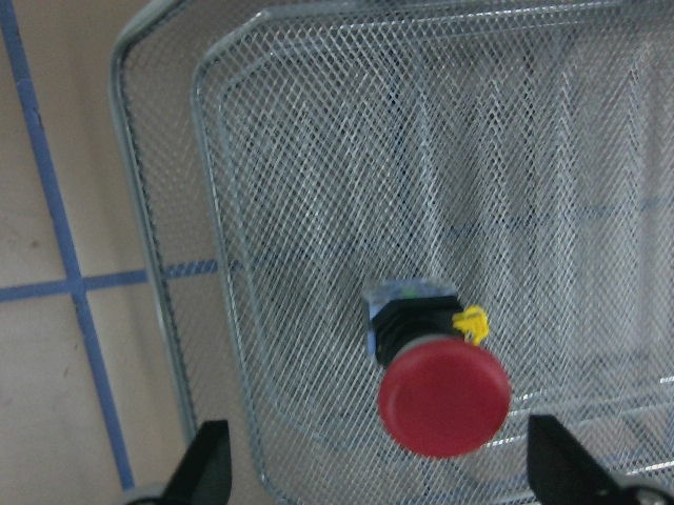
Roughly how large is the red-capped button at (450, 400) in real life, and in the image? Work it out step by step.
Physical size ≈ 3.7 cm
Endpoints: (386, 374), (503, 422)
Size in pixels = √((503 - 386)² + (422 - 374)²) = 126 px
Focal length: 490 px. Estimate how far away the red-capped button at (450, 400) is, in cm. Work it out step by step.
Distance = focal length × physical size / size in pixels = 490 × 3.7 / 126 = 14.4 cm
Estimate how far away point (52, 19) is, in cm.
29.8
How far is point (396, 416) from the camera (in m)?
0.143
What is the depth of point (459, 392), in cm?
14.1
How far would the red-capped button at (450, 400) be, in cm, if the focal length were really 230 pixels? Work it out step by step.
Distance = focal length × physical size / size in pixels = 230 × 3.7 / 126 = 6.8 cm
